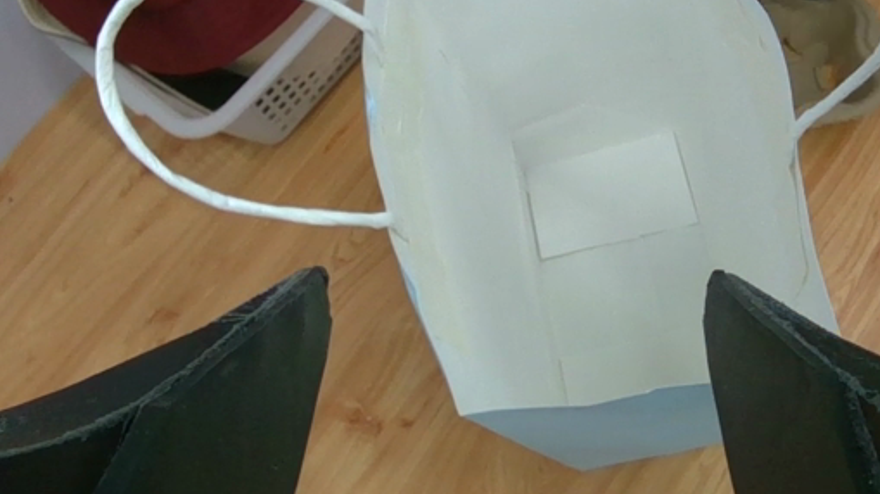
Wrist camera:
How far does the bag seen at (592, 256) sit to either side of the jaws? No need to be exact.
5 centimetres right

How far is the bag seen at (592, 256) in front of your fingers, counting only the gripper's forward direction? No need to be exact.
approximately 20 centimetres

